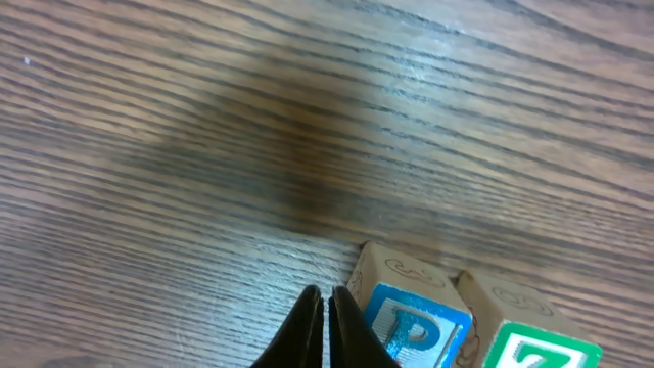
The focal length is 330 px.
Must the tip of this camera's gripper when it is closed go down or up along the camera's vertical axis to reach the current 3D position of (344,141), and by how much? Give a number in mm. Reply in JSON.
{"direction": "up", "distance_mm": 49}

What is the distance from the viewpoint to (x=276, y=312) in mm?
126

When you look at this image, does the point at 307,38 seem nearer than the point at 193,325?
Yes

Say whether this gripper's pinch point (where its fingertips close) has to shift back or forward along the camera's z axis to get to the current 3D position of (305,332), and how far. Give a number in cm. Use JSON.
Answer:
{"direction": "back", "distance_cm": 2.9}

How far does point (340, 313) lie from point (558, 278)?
0.09 metres

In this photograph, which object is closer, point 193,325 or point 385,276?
point 385,276

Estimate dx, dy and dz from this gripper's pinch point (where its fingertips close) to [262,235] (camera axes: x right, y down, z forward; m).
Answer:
(-0.022, -0.016, 0.025)

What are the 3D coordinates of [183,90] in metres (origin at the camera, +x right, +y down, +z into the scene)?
(-0.047, -0.031, 0.111)

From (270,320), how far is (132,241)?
59 mm

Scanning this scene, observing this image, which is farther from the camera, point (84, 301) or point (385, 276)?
point (84, 301)

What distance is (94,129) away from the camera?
0.11 meters

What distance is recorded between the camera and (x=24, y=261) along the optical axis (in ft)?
0.41

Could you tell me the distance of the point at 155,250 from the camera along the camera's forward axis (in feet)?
0.40

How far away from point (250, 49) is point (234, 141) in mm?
31

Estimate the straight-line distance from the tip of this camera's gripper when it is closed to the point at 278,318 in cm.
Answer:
4.0

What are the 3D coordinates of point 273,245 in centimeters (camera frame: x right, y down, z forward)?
(-1.8, 2.3, 12.1)

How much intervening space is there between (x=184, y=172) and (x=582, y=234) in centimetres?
14.3

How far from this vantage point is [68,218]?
12.1 cm

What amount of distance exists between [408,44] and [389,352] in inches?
3.68

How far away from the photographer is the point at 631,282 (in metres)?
0.12

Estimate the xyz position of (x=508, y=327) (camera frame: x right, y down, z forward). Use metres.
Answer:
(0.051, 0.040, 0.092)

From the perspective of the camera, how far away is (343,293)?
0.09 metres

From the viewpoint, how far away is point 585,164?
0.11 m

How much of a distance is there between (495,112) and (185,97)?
103 mm

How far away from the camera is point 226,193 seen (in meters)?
0.12
